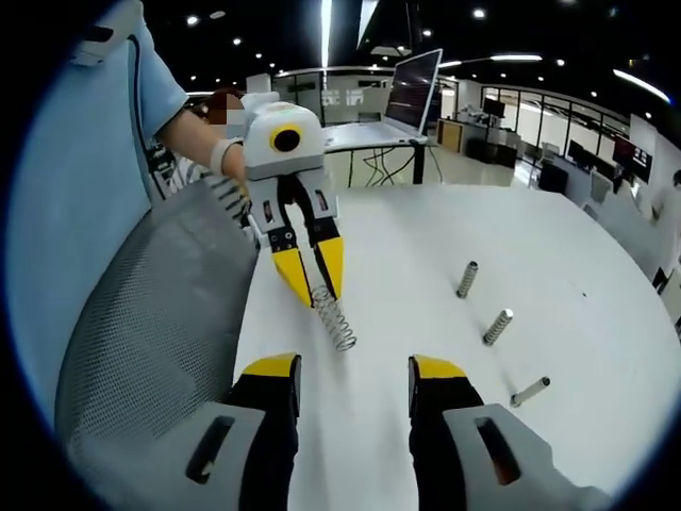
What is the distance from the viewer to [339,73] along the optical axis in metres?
4.38

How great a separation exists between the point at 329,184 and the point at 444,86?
6.61m

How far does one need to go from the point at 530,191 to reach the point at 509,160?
13.961 ft

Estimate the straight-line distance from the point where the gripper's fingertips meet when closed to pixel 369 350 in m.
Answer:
0.12

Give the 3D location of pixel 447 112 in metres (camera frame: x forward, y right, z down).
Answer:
(4.596, 2.570, -3.907)

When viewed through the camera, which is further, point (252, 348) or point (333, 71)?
point (333, 71)

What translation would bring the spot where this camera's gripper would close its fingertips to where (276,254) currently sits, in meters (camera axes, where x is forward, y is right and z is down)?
(0.041, -0.060, -0.066)

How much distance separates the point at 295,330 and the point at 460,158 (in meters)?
4.72

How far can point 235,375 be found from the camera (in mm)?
208

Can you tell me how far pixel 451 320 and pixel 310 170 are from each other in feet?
0.78

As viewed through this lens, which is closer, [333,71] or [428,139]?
[428,139]

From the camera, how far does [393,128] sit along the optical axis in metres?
0.57

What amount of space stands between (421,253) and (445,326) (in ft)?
0.47

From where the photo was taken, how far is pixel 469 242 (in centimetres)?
38.3

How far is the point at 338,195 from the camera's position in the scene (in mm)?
556

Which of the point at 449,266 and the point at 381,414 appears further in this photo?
the point at 449,266

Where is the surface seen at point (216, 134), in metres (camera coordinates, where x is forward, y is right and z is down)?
(0.235, -0.183, -0.173)

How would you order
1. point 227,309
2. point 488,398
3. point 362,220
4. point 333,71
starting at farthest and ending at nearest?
point 333,71, point 362,220, point 227,309, point 488,398

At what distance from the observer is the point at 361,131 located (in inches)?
22.50

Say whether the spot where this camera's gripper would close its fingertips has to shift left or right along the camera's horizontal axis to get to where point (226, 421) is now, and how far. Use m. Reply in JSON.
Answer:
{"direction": "left", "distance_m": 0.045}

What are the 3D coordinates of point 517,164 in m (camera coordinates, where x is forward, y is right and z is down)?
(3.619, 3.701, -2.121)

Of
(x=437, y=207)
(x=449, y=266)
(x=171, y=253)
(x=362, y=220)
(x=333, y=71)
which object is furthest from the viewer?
(x=333, y=71)

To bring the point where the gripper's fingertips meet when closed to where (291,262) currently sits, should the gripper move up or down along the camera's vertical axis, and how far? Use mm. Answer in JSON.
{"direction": "up", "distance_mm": 60}

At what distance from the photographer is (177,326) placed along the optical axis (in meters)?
0.19

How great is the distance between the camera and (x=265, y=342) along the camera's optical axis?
242 millimetres

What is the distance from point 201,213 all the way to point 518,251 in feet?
1.86

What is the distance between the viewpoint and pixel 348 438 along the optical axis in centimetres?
15.9
